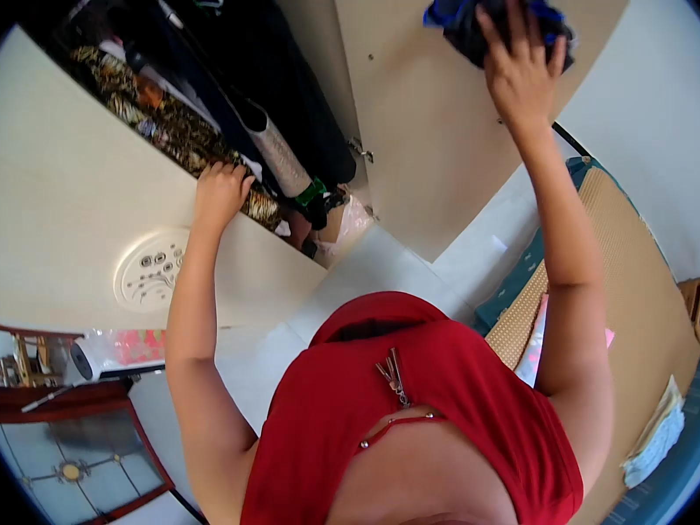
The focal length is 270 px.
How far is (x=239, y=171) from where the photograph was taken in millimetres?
406

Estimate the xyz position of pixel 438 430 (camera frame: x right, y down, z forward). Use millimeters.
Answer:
(73, 144, 186)

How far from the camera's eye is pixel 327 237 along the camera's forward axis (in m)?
1.28

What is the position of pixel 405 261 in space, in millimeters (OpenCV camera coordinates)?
(309, -3, 1474)

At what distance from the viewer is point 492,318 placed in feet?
3.71

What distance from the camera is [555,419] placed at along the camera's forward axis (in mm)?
155

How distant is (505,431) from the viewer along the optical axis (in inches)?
6.55

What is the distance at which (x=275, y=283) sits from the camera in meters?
0.95

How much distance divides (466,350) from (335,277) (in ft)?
4.30

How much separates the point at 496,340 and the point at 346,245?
3.001ft

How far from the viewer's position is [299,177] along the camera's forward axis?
614mm

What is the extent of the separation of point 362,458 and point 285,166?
0.54 m

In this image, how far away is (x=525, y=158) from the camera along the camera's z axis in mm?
261

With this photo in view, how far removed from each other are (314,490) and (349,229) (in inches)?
51.91

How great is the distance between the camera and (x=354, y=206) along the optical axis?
1392 millimetres

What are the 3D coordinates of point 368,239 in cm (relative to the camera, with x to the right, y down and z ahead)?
(10.3, -12.6, 149.3)

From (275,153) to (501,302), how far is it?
1.17 m
